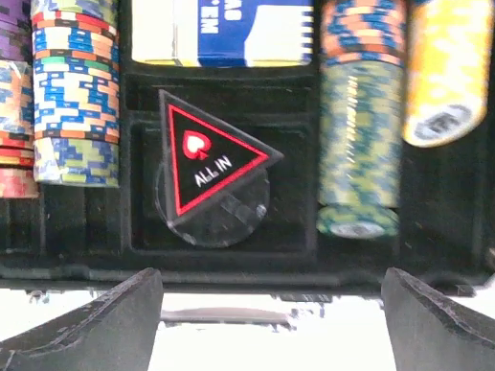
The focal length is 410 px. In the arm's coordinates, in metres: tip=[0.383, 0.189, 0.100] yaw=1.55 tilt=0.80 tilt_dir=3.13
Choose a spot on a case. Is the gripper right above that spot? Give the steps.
Case: at (72, 239)
Where the gripper would land: (274, 249)
Offset right in the image ≈ -0.110 m
Offset up in the image ≈ 0.006 m
Image right, in the arm's axes = (cos(yaw), sin(yaw)) = (cos(1.55), sin(1.55)) = (0.021, 1.000)
Image up, in the arm's axes = (-sin(yaw), cos(yaw)) = (-1.000, 0.021)
Move = offset right × image right + offset up × image up = -0.110 × (0.021, 1.000) + 0.006 × (-1.000, 0.021) = (-0.008, -0.110) m
Target = tip + move = (0.383, 0.189) + (-0.008, -0.110) = (0.375, 0.079) m
Length of the move = √((-0.008)² + (-0.110)²) = 0.110 m
Lined up (within 0.02 m)? 0.110 ≥ 0.02, so no
